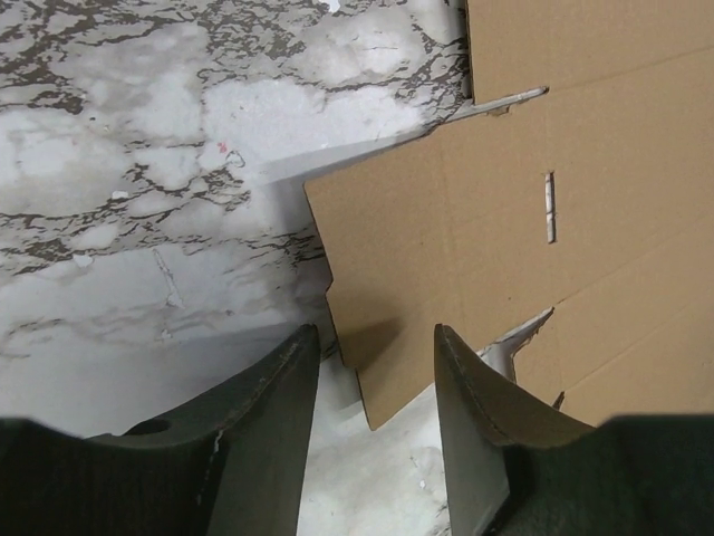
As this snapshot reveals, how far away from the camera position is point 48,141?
0.364 ft

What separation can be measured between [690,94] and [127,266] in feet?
0.83

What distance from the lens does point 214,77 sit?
0.12 metres

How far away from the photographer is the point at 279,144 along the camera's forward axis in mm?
135

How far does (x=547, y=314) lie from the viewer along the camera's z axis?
20.8 centimetres

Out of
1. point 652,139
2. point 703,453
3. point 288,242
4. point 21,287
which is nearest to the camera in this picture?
point 703,453

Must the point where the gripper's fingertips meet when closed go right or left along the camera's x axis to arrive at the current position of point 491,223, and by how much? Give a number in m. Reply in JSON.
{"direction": "right", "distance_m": 0.045}

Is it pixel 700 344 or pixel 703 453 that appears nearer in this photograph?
pixel 703 453

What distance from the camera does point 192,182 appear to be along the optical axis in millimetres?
127

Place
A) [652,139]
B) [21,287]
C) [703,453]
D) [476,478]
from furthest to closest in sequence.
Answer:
[652,139] > [21,287] > [476,478] > [703,453]

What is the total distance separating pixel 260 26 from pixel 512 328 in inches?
5.73

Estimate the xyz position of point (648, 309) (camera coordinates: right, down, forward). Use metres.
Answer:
(0.158, 0.023, 0.248)

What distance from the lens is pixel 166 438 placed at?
0.07 meters

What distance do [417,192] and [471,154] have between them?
2.6cm

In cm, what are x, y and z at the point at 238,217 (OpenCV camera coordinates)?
(-3.2, -1.4, 13.4)

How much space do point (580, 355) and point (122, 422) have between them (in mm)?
196

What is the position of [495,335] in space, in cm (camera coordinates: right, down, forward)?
(5.7, 2.8, 19.4)

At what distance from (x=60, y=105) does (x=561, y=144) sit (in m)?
0.17

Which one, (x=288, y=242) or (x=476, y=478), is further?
(x=288, y=242)

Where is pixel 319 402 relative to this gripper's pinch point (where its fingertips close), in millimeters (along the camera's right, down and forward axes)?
(-18, 24, 13)

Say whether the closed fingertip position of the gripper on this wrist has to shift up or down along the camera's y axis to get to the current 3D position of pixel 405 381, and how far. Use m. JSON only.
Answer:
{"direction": "down", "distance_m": 0.020}

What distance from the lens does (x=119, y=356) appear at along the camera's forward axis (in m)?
0.13

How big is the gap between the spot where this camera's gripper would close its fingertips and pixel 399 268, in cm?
2.4

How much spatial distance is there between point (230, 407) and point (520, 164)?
14.0 centimetres

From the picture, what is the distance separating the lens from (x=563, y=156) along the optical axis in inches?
7.44

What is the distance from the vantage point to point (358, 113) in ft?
0.47

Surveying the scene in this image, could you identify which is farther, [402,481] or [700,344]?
[700,344]
